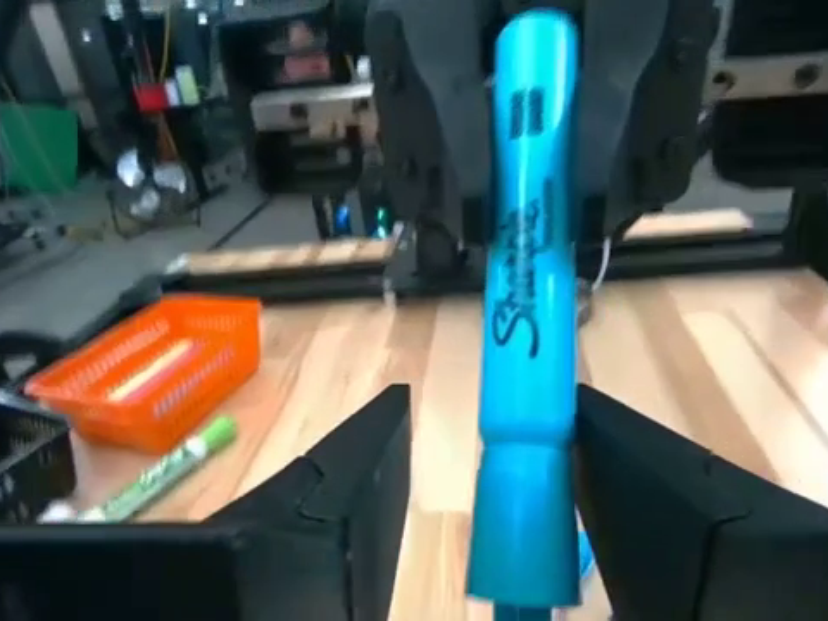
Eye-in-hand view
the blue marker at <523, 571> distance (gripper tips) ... 33mm.
